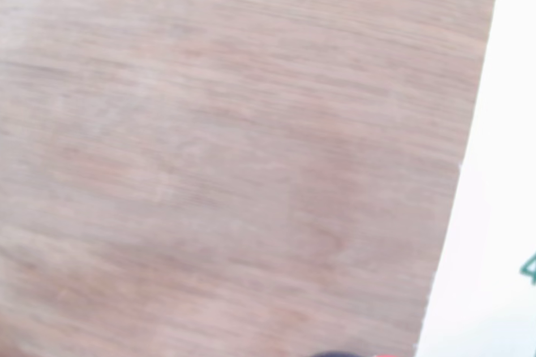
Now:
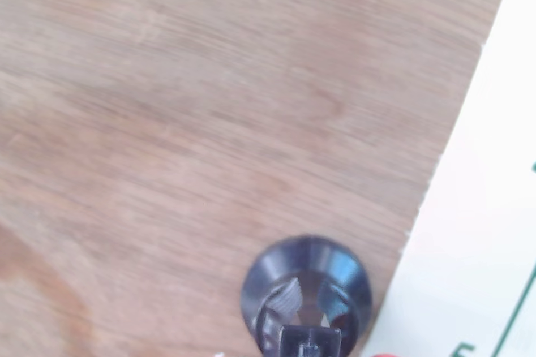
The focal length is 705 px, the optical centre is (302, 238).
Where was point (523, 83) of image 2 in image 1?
[502, 194]
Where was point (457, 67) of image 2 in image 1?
[439, 190]
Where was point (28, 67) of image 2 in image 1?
[64, 231]
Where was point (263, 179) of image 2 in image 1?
[281, 312]
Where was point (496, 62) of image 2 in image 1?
[475, 180]
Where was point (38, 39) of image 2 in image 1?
[69, 206]
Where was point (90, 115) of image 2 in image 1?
[125, 269]
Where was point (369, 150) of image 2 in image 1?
[370, 276]
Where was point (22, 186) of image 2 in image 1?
[74, 334]
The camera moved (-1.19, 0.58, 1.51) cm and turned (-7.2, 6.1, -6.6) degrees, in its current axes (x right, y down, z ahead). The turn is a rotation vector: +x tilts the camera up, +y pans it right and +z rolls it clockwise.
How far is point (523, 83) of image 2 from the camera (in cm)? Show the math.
Same point in image 1: (502, 194)
Lens distortion: too large to triangulate
Estimated depth ≈ 10.7 cm
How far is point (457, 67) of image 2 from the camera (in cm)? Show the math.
Same point in image 1: (439, 190)
Lens distortion: too large to triangulate
Estimated depth ≈ 10.8 cm
